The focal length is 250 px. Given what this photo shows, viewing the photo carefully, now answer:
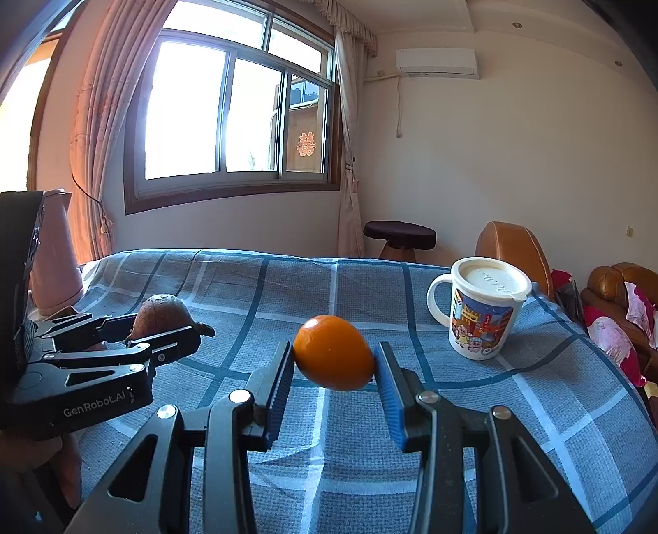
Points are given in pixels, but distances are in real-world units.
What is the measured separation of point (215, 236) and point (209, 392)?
1.354 m

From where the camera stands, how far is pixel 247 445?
65 mm

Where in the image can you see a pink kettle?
(54,254)

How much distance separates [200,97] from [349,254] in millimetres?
1922

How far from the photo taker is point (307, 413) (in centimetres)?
19.1

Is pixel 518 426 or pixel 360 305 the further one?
pixel 360 305

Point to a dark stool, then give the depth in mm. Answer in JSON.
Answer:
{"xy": [399, 238], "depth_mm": 1891}

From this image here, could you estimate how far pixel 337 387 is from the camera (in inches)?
4.33

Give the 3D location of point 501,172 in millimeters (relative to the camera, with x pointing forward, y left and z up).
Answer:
(1685, -1480, 968)

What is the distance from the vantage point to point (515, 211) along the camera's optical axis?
1719mm

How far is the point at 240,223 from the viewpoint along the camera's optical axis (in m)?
1.503

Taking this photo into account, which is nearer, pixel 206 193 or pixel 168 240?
pixel 168 240

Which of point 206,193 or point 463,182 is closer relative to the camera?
point 206,193

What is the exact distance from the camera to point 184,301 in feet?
1.080

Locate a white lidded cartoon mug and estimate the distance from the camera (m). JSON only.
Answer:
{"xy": [483, 312], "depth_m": 0.224}

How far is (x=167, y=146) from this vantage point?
3.321 feet

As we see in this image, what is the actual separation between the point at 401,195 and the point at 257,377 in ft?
8.097

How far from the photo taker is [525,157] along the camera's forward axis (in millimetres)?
1501

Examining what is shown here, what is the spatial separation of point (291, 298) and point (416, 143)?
2323mm

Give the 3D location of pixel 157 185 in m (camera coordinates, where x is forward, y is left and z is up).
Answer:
(1.013, 0.905, 0.506)
